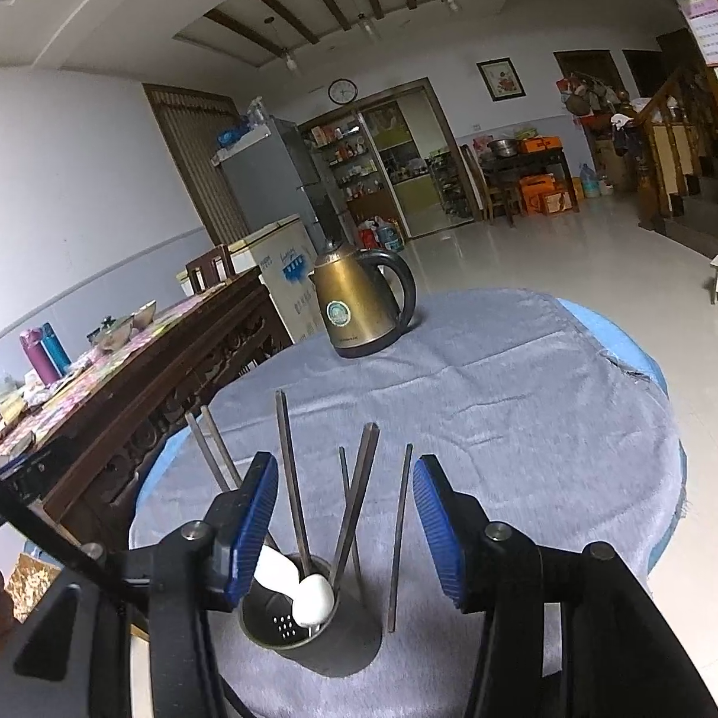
The real width of the brass-coloured kettle is roughly 19.1 cm.
Between the brass-coloured kettle and the grey cylindrical utensil holder, the one lying at greater depth is the brass-coloured kettle.
Seen from the camera, the grey cloth lies at a depth of 34.3 cm.
